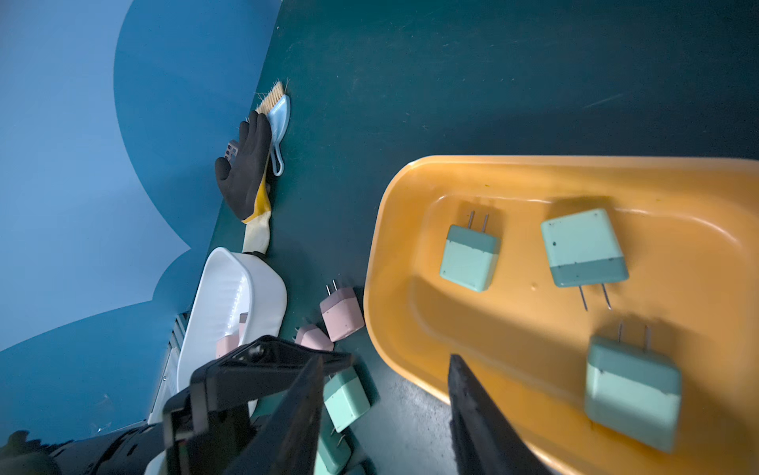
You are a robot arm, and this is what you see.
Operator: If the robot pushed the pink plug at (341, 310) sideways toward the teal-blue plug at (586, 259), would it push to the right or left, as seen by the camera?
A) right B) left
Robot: A) right
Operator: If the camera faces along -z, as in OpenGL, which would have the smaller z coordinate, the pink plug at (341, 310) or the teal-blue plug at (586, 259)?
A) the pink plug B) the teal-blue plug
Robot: A) the pink plug
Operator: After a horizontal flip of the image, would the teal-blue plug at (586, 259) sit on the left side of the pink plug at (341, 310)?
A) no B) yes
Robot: B) yes
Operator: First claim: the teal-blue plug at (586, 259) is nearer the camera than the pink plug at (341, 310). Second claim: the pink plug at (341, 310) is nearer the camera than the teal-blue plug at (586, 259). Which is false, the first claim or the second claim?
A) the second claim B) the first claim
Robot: A) the second claim
